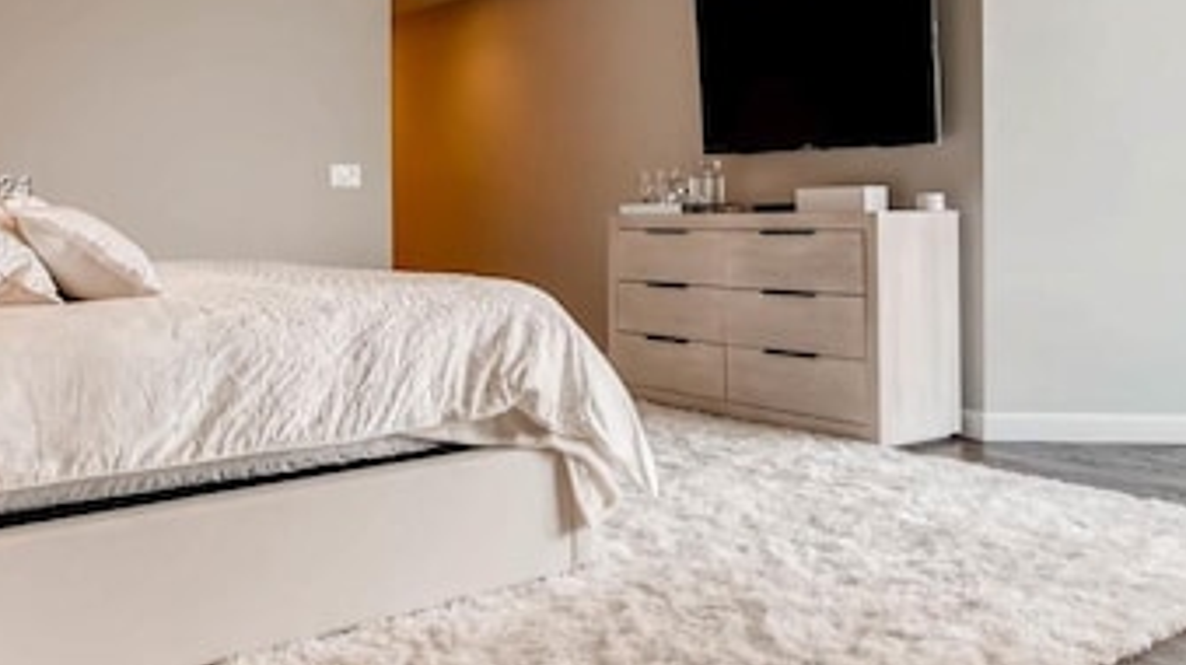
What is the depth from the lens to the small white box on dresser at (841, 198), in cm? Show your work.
Edges: (793, 198), (888, 198)
True span across the line of sight ≈ 37.5 cm
Span in pixels = 888 - 793 = 95 px
Focal length ≈ 1170 px
Depth = focal length * true span / span in pixels = 1170 * 37.5 / 95 = 461.8 cm
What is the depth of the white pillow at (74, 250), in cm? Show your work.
Edges: (7, 203), (161, 290)
True span across the line of sight ≈ 37.1 cm
Span in pixels = sqrt((161 - 7)^2 + (290 - 203)^2) = 177 px
Depth = focal length * true span / span in pixels = 1170 * 37.1 / 177 = 245.2 cm
